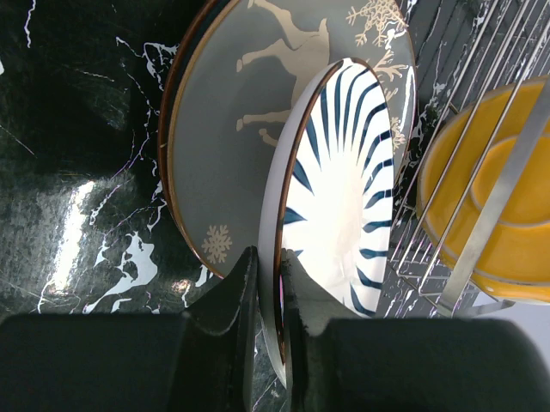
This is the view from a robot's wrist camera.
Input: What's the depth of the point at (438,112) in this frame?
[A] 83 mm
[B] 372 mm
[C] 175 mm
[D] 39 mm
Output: B
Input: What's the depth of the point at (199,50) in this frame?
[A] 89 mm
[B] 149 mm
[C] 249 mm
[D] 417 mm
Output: B
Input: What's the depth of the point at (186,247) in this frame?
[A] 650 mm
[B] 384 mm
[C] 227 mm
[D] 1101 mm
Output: C
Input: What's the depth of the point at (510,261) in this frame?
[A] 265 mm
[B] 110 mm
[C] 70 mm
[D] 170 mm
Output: A
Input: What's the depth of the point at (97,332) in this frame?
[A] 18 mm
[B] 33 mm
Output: B
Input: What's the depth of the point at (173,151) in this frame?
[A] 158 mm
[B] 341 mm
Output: A
